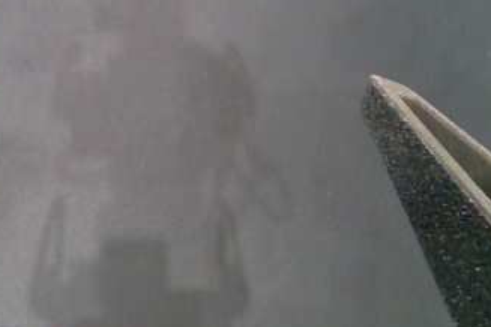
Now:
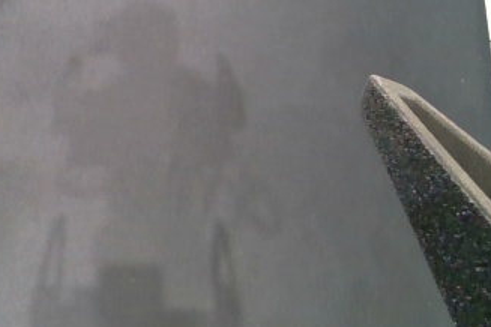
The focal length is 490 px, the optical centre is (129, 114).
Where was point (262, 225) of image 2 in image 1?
[274, 204]
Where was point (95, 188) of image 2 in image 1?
[100, 163]
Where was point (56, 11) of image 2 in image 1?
out of view
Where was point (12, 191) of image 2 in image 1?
[14, 165]
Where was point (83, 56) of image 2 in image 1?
[88, 24]
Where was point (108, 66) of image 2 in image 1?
[115, 35]
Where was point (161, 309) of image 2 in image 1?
[168, 289]
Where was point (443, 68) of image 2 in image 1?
[469, 41]
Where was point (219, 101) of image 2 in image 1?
[232, 73]
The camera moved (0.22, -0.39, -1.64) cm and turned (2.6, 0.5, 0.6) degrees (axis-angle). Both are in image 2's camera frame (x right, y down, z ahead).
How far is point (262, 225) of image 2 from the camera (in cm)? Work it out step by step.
In image 1: (274, 204)
Lens distortion: small
Without the rotation = (274, 204) rotated by (-2.6, -0.5, -0.6) degrees = (272, 225)
Parallax in x = 272 - 262 = 10 px
Pixels from centre = 272 - 129 = 143 px
Depth = (focal length × move right - pixels from centre × move ahead) / parallax = (490 × 0.22 - 143 × (-1.64)) / 10 = (107.8 - (-234.52)) / 10 = 342.32 / 10 = 34.2 cm
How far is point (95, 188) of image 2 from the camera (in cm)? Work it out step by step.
In image 1: (100, 163)
Lens distortion: small
Without the rotation = (100, 163) rotated by (-2.6, -0.5, -0.6) degrees = (96, 186)
Parallax in y = 186 - 188 = -2 px, too small to triangulate
Depth by eye ≈ 33.4 cm
